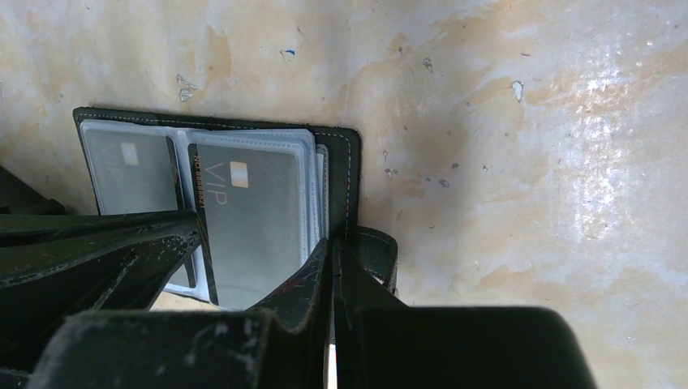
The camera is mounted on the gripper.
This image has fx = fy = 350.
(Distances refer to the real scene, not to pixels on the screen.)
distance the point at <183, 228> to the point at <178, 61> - 7.6cm
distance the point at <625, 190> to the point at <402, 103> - 7.7cm
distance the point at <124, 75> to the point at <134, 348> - 18.2cm
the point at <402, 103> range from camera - 12.7cm
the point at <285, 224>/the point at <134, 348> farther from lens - The point at <285, 224>
